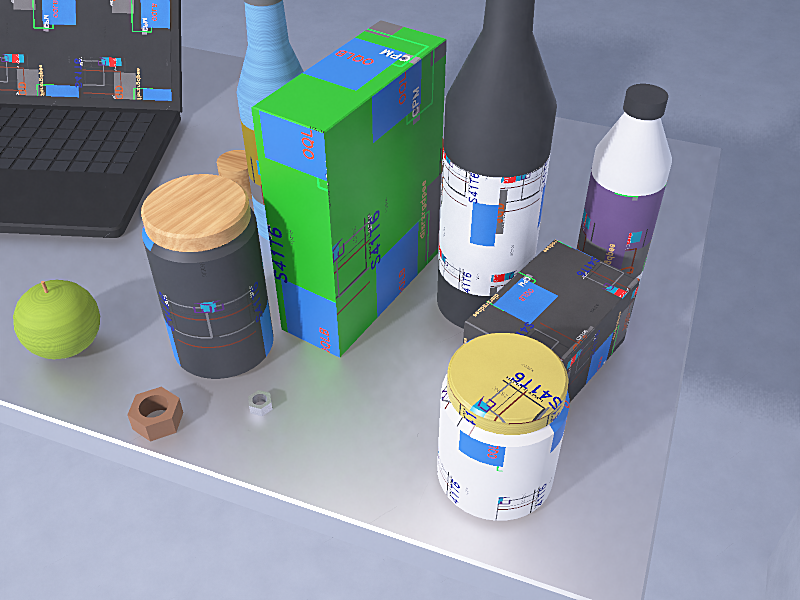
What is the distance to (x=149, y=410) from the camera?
1.995ft

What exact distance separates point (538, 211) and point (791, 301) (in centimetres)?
130.6

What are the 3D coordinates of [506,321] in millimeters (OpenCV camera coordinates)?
(75, 15, 585)

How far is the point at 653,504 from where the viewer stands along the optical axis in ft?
1.82

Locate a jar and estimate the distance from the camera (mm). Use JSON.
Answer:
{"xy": [501, 425], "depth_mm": 477}

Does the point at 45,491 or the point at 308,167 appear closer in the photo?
the point at 308,167

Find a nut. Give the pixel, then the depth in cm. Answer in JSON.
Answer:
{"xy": [258, 398], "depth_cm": 61.6}

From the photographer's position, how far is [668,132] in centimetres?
217.8

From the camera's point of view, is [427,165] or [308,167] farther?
[427,165]

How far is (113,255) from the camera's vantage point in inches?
29.15

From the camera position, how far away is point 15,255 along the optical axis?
74.0 cm

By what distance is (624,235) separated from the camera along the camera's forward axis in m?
0.66

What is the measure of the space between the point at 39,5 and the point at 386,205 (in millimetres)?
515

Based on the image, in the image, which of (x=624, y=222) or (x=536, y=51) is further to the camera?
(x=624, y=222)

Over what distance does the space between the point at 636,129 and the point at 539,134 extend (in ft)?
0.33

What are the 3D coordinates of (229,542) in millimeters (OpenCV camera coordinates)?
(-267, 380, 1308)

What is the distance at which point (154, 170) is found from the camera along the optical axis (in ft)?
2.72

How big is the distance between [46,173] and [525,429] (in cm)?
56.7

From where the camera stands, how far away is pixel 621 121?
2.034ft
